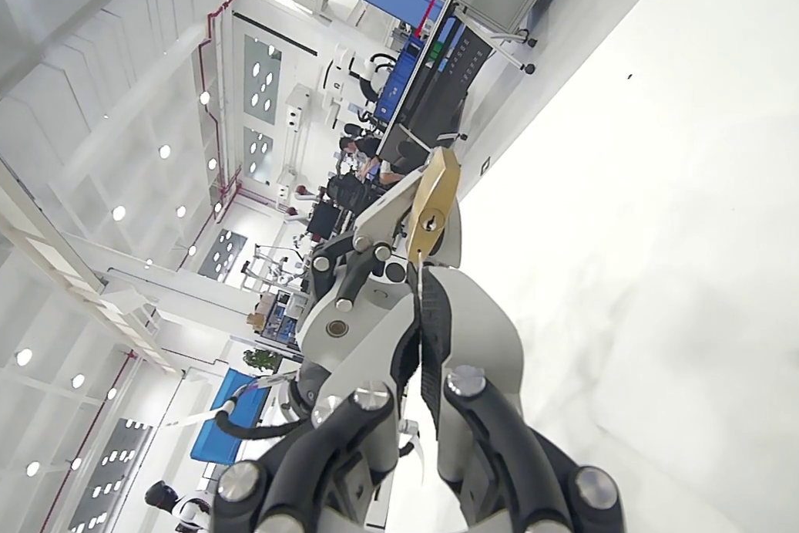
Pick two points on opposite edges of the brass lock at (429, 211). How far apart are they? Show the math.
True size ~ 5.3 cm
Opposite edges: (412, 263), (451, 149)
Apparent size = sqrt((451 - 412)**2 + (263 - 149)**2) = 120 px
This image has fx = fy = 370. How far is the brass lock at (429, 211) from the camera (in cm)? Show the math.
Depth = focal length * true size / apparent size = 370 * 5.3 / 120 = 16.3 cm
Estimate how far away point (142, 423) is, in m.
5.237
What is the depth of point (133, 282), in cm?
416.0
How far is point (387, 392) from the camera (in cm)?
8.4
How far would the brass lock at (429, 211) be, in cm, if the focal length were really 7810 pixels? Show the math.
Depth = focal length * true size / apparent size = 7810 * 5.3 / 120 = 344.9 cm
